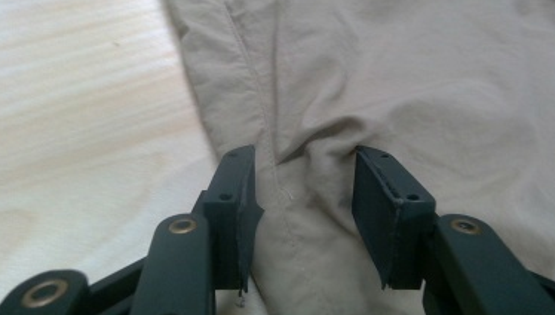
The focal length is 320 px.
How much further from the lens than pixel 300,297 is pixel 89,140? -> 30mm
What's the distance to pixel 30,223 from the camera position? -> 99mm
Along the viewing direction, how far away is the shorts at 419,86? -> 140mm
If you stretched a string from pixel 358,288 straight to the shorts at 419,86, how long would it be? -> 92mm
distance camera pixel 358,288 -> 90mm
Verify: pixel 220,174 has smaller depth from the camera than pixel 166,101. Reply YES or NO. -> YES
